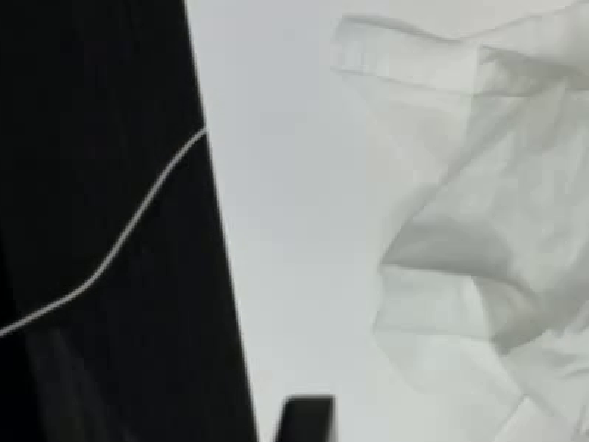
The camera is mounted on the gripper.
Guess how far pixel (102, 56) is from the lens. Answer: 143.2 centimetres
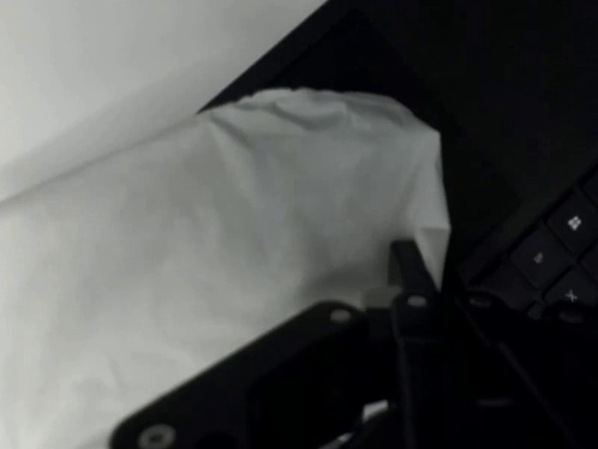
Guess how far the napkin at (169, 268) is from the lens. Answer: 16.6 centimetres
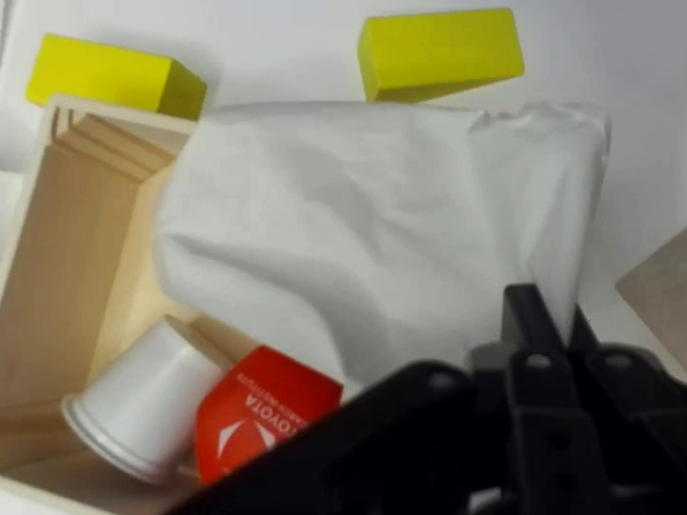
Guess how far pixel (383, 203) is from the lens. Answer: 16.8 centimetres
